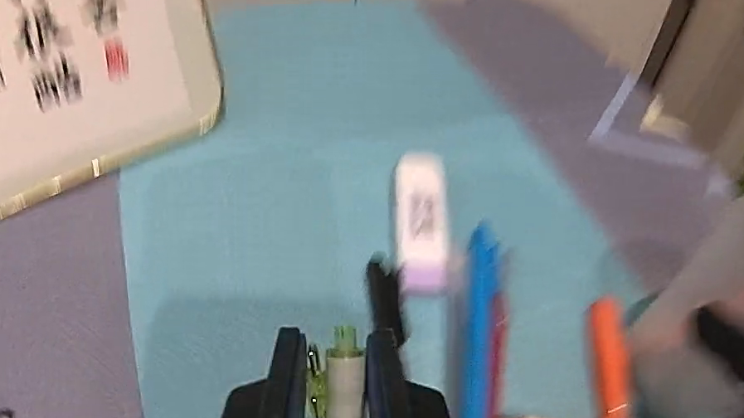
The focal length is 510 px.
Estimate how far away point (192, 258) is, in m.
0.24
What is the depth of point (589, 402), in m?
0.20
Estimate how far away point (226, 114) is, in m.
0.31
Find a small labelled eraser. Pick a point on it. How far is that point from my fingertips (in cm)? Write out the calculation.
Where the fingertips would meet: at (340, 349), depth ≈ 13.1 cm
Small labelled eraser: at (420, 175), depth ≈ 26.0 cm
Ahead = object depth − fingertip depth = 26.0 − 13.1 = 12.9 cm
Right of the fingertips ≈ 4.1 cm
Down from the fingertips ≈ -5.6 cm
Straight-line distance = √(ahead² + right² + down²) = √(12.9² + 4.1² + (-5.6)²) = 14.6 cm
